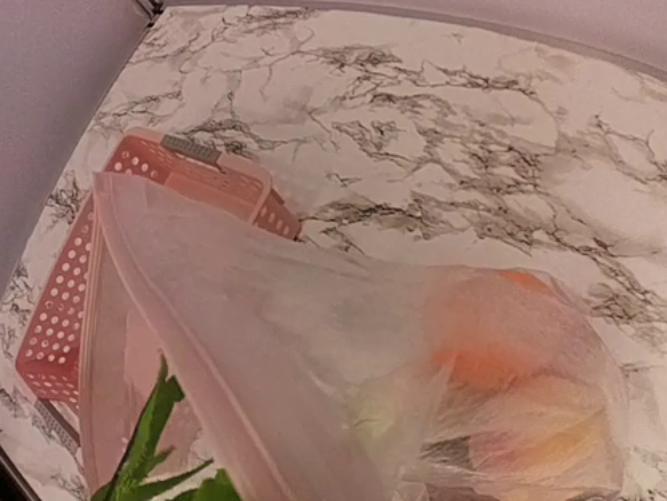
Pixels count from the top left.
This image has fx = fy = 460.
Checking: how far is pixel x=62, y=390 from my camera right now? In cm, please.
approx. 41.2 centimeters

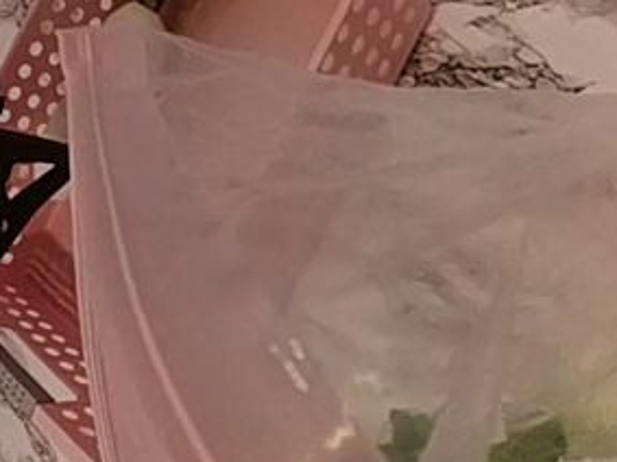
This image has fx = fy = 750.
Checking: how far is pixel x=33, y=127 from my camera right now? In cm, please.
approx. 45.1 centimeters

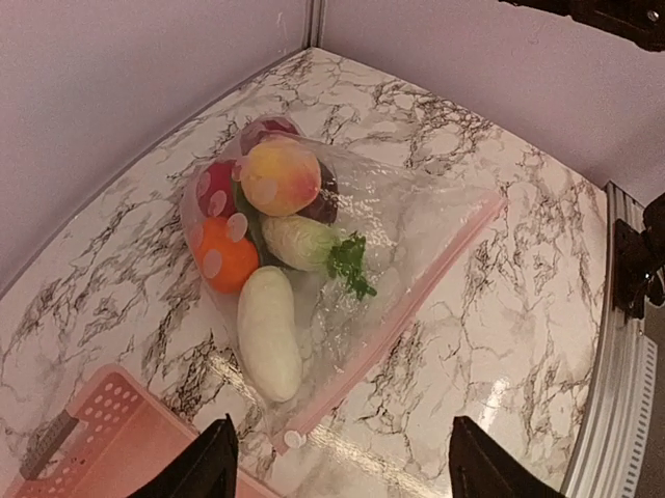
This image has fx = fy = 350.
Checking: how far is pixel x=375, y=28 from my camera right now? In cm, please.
approx. 62.2 centimeters

